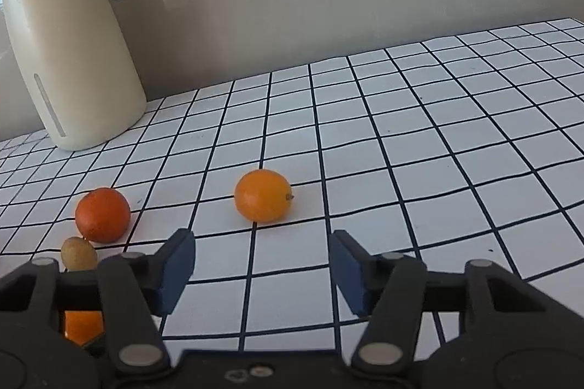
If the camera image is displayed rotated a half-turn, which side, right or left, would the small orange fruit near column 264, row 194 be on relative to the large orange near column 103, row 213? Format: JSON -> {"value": "left"}
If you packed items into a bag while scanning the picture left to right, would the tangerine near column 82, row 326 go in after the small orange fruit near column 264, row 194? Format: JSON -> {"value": "no"}
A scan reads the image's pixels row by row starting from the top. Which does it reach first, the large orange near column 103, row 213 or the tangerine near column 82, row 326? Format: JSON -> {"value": "the large orange"}
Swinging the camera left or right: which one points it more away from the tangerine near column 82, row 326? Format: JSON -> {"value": "right"}
